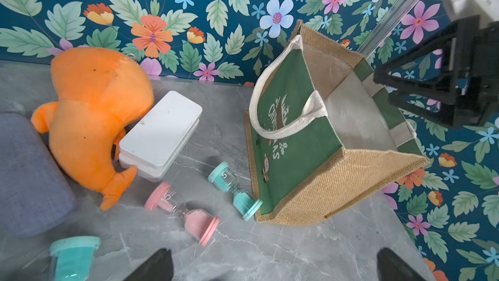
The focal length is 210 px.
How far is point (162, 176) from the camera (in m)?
0.351
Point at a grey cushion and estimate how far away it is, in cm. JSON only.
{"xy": [31, 196], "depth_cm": 23.3}
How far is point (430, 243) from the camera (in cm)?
60.9
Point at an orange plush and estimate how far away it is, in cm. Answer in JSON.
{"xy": [102, 84], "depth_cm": 28.9}
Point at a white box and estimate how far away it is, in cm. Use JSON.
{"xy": [151, 145], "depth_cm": 31.4}
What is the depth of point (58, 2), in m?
0.311
